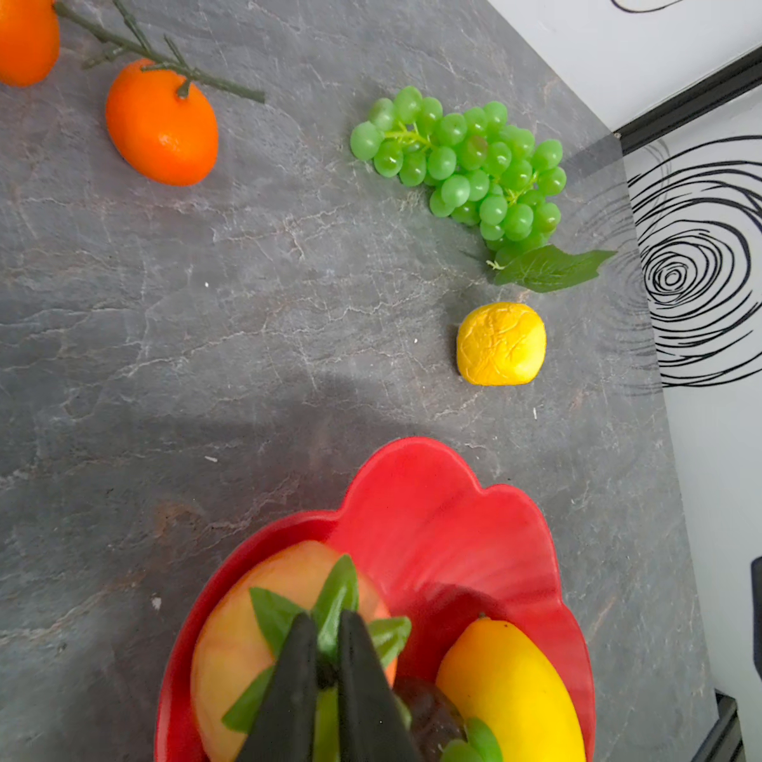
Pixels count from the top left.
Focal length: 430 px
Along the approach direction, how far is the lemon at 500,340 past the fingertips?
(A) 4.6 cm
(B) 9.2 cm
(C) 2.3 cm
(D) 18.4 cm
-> (D) 18.4 cm
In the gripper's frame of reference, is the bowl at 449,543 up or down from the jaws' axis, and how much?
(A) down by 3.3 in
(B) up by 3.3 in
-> (A) down by 3.3 in
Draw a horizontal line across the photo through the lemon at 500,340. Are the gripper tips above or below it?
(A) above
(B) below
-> (B) below
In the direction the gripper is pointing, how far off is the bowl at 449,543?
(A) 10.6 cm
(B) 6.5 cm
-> (A) 10.6 cm
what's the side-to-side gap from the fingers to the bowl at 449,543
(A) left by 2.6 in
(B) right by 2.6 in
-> (B) right by 2.6 in
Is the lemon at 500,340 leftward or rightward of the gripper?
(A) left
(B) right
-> (B) right
